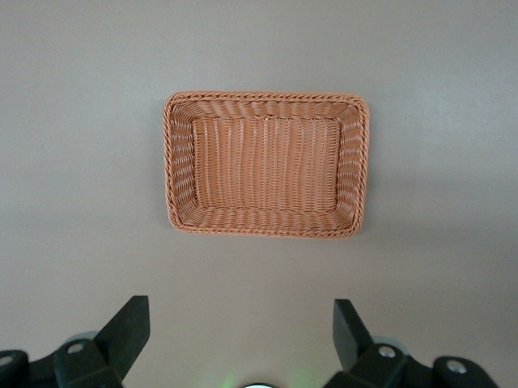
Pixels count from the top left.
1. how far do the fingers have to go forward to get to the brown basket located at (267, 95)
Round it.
37 centimetres.
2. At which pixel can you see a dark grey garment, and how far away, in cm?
I can't answer that: there isn't a dark grey garment in the photo.
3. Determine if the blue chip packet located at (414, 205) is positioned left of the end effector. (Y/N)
I can't tell, because I don't see any blue chip packet.
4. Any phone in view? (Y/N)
N.
